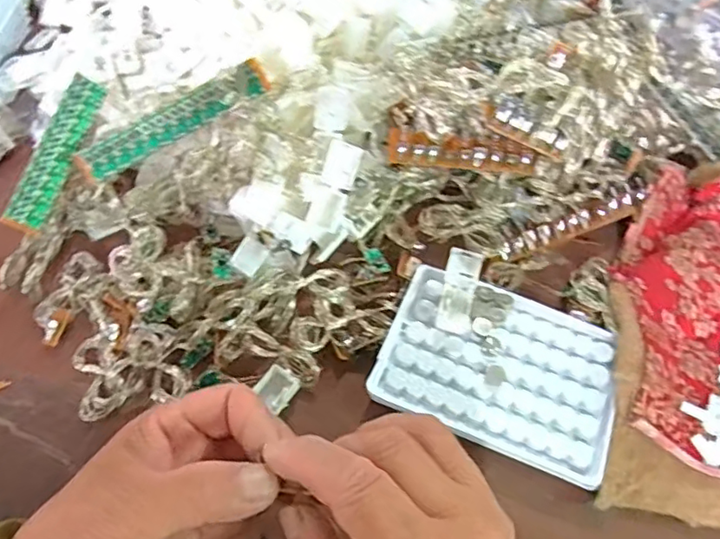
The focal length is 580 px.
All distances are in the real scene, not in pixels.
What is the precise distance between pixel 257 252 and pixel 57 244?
0.132 metres

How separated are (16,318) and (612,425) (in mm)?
352

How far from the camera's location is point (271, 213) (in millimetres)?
363

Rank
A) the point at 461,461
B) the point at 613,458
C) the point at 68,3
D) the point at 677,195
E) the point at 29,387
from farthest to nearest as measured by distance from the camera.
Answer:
the point at 68,3 > the point at 677,195 > the point at 29,387 > the point at 613,458 > the point at 461,461

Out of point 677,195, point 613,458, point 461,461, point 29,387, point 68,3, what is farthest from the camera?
point 68,3

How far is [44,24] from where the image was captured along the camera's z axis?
0.492 m

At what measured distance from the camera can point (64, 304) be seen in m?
0.352

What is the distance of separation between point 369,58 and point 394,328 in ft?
0.706

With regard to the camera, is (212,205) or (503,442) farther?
(212,205)

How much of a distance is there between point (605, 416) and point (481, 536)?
154 mm

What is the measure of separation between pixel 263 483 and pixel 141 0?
1.424 feet

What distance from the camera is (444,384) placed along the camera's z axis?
322 mm

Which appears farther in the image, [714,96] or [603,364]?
[714,96]

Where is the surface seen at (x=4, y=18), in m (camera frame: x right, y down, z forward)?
(-0.283, -0.200, 0.465)

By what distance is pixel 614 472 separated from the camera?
0.983 ft

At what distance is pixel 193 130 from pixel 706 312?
1.080 ft

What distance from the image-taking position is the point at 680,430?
0.310 m

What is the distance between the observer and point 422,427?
0.227 m

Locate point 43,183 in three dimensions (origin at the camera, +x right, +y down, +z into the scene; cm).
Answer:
(-19.3, -5.3, 35.5)

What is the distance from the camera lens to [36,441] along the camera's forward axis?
0.318 m

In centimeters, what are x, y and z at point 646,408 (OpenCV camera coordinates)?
(15.4, 7.4, 30.7)

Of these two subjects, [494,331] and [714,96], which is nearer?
[494,331]

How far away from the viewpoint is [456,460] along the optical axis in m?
0.216
